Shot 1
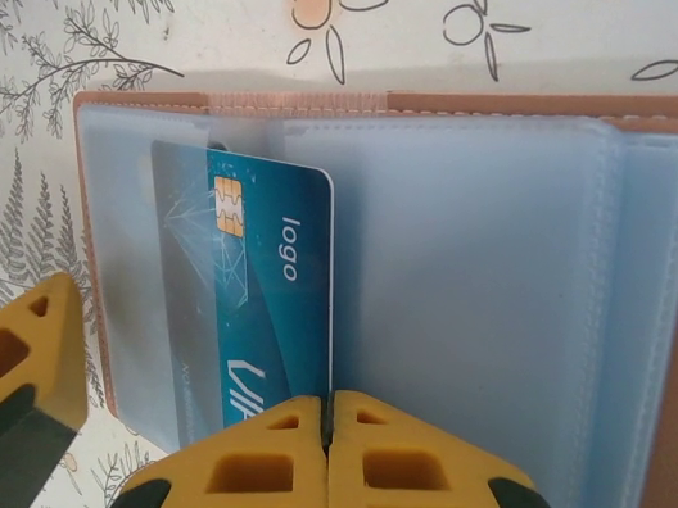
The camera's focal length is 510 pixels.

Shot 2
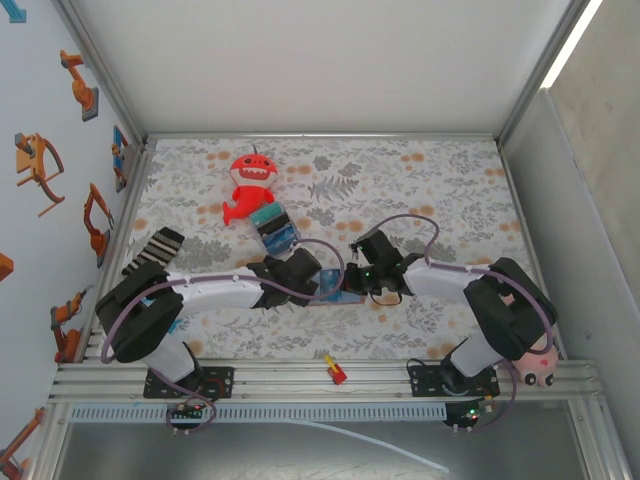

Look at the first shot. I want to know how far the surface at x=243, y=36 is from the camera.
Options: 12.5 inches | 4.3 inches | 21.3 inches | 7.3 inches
4.3 inches
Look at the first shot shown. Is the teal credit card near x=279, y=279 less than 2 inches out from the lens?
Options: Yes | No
No
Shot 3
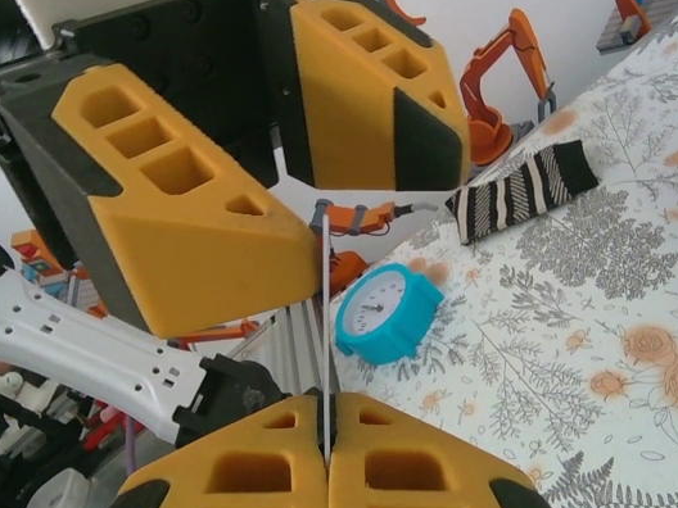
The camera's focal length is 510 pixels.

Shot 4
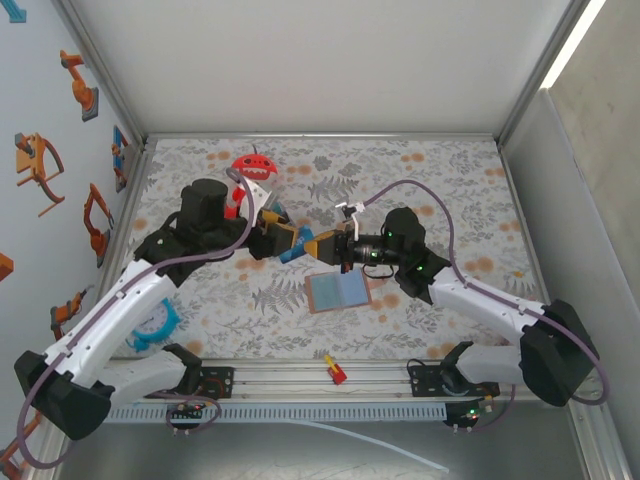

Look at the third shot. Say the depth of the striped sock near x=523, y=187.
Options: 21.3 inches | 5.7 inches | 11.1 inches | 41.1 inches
21.3 inches
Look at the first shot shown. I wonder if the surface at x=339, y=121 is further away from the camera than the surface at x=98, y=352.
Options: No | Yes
No
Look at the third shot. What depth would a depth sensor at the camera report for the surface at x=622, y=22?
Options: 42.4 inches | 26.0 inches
26.0 inches
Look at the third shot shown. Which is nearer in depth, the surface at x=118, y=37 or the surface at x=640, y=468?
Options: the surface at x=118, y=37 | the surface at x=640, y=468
the surface at x=118, y=37
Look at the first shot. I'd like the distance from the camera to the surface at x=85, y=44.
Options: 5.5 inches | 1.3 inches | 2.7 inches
5.5 inches
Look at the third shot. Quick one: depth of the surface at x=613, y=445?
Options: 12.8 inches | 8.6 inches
12.8 inches
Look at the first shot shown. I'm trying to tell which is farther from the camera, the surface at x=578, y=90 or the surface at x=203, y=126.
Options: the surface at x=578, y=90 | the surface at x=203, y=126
the surface at x=203, y=126
